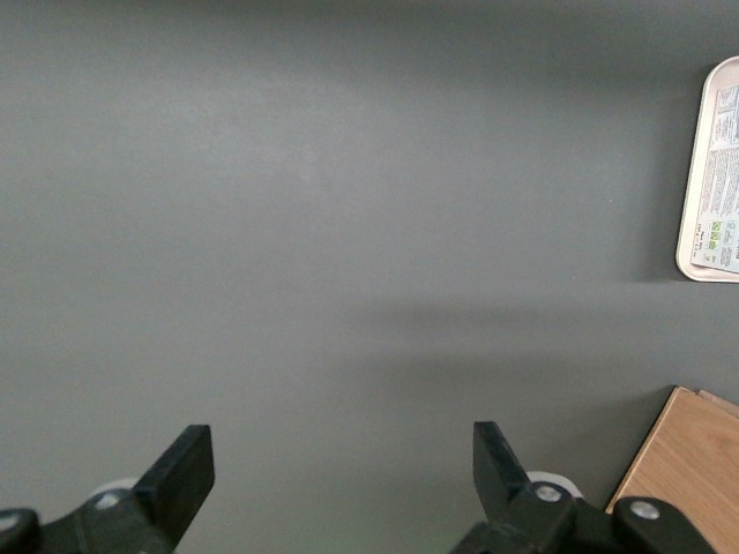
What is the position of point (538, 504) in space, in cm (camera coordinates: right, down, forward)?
(3.5, 4.6, 9.3)

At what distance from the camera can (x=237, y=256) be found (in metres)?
0.56

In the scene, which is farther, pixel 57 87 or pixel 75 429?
pixel 75 429

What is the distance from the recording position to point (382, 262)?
0.56 metres

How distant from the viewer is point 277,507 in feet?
2.08

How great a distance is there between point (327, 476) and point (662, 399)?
18.46 inches

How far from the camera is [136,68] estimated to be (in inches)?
20.31

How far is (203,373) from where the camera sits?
594 millimetres

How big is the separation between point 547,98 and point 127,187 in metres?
0.52

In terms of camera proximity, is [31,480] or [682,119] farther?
[31,480]

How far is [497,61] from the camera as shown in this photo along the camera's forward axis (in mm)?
518

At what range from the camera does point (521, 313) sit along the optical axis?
0.58 metres

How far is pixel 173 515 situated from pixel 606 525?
0.343 ft

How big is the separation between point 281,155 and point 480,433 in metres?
0.47

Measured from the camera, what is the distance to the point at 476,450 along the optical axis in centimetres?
13.6

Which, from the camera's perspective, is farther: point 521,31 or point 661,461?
point 661,461

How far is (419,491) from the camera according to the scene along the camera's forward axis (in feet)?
2.08

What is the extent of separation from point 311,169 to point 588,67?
346 mm

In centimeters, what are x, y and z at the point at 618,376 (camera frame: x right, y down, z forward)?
(32.8, 12.5, 59.4)

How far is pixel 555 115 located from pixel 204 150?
421 mm

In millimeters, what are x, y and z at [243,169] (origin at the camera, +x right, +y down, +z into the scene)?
(-157, -138, 540)
